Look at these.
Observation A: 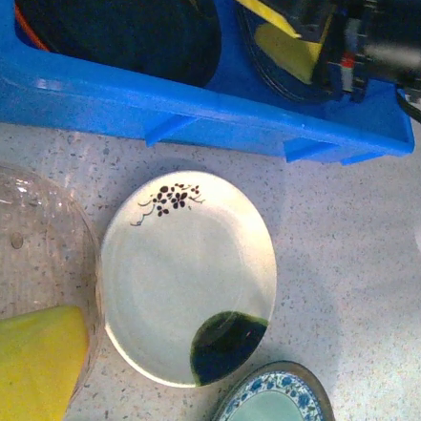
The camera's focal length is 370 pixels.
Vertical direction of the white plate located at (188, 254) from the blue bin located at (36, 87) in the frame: down
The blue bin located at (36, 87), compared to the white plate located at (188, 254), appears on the left side in the image.
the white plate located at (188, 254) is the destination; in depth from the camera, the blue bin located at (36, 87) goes farther
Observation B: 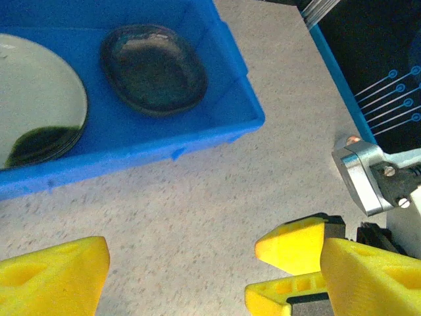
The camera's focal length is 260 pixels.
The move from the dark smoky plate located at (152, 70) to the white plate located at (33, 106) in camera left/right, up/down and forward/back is 109 mm left, 72 mm down and 99 mm back.
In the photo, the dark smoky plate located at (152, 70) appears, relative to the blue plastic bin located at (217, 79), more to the left.
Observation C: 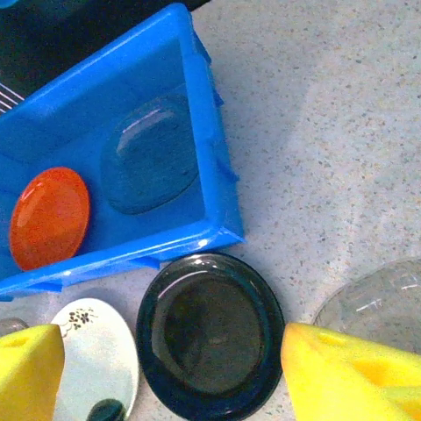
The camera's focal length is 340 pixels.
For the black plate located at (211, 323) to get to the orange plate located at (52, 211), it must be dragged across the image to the left.
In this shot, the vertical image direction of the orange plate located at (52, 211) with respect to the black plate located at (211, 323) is up.
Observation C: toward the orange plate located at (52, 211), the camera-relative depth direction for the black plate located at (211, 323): farther
